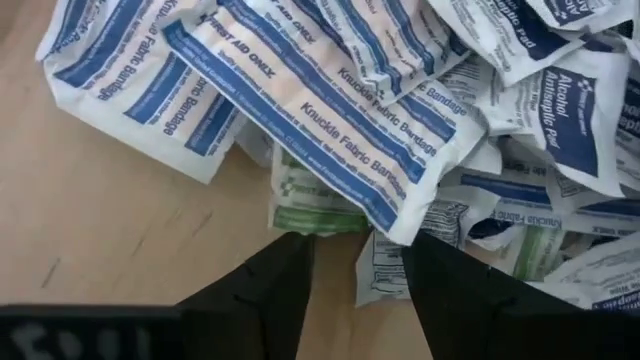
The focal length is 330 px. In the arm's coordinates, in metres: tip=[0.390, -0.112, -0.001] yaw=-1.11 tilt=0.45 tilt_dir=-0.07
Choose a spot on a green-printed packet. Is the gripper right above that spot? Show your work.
Green-printed packet: at (315, 218)
Where the gripper would land: (352, 240)
Error right in the picture ≈ -0.016 m
Error up in the picture ≈ 0.008 m
Picture right, in the arm's axes = (cos(yaw), sin(yaw)) = (cos(-1.11), sin(-1.11)) = (0.445, -0.896)
Picture up, in the arm's axes = (-sin(yaw), cos(yaw)) = (0.896, 0.445)
Move = error right · picture right + error up · picture up = -0.016 · (0.445, -0.896) + 0.008 · (0.896, 0.445) = (0.000, 0.018) m
New position = tip + move = (0.390, -0.112) + (0.000, 0.018) = (0.390, -0.094) m
Length of the move = √(0.000² + 0.018²) = 0.018 m
Lined up (within 0.02 m)? 0.018 < 0.02, so yes
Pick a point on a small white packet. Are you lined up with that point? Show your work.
Small white packet: at (385, 270)
Where the gripper would land: (352, 240)
Error right in the picture ≈ 0.009 m
Error up in the picture ≈ -0.010 m
Picture right, in the arm's axes = (cos(yaw), sin(yaw)) = (cos(-1.11), sin(-1.11)) = (0.445, -0.896)
Picture up, in the arm's axes = (-sin(yaw), cos(yaw)) = (0.896, 0.445)
Move = error right · picture right + error up · picture up = 0.009 · (0.445, -0.896) + (-0.010) · (0.896, 0.445) = (-0.005, -0.013) m
New position = tip + move = (0.390, -0.112) + (-0.005, -0.013) = (0.385, -0.125) m
Length of the move = √((-0.005)² + (-0.013)²) = 0.014 m
Lined up (within 0.02 m)? 0.014 < 0.02, so yes
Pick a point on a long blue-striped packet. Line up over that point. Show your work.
Long blue-striped packet: at (400, 225)
Where the gripper would land: (352, 240)
Error right in the picture ≈ 0.004 m
Error up in the picture ≈ 0.007 m
Picture right, in the arm's axes = (cos(yaw), sin(yaw)) = (cos(-1.11), sin(-1.11)) = (0.445, -0.896)
Picture up, in the arm's axes = (-sin(yaw), cos(yaw)) = (0.896, 0.445)
Move = error right · picture right + error up · picture up = 0.004 · (0.445, -0.896) + 0.007 · (0.896, 0.445) = (0.008, 0.000) m
New position = tip + move = (0.390, -0.112) + (0.008, 0.000) = (0.398, -0.112) m
Length of the move = √(0.008² + 0.000²) = 0.008 m
Already lined up (within 0.02 m)? 0.008 < 0.02, so yes
